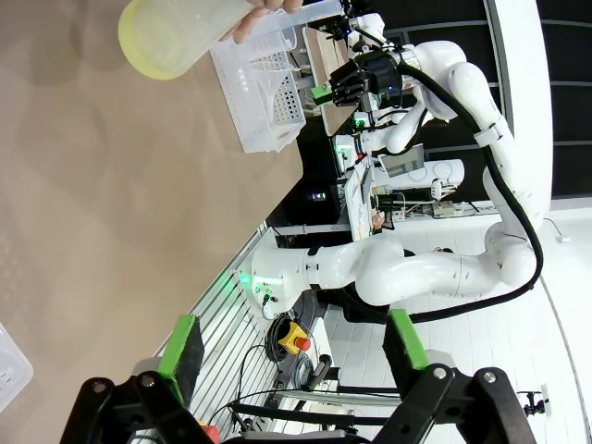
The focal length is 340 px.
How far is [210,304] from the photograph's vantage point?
2.395 ft

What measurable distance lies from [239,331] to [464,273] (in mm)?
562

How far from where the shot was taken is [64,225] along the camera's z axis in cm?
28.6

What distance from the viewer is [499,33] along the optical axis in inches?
129.99

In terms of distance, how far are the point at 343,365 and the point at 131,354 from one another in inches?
106.27

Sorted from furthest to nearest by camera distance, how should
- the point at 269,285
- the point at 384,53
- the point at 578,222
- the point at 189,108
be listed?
1. the point at 578,222
2. the point at 269,285
3. the point at 384,53
4. the point at 189,108

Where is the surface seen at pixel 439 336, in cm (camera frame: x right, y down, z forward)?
(133.9, 100.3, 279.4)

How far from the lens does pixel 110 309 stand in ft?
1.09

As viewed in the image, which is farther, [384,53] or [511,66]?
[511,66]

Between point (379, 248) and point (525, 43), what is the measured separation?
4.46 m

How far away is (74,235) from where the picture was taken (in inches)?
11.67

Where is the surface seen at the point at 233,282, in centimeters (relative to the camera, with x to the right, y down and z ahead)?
(-15.3, 13.6, 81.8)

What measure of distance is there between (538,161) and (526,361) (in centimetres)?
309.7

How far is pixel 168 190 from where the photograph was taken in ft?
1.45

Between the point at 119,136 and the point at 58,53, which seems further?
the point at 119,136

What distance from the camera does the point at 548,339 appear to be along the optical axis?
86.79 inches

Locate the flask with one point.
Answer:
[177,35]

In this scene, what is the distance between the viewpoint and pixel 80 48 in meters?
0.29
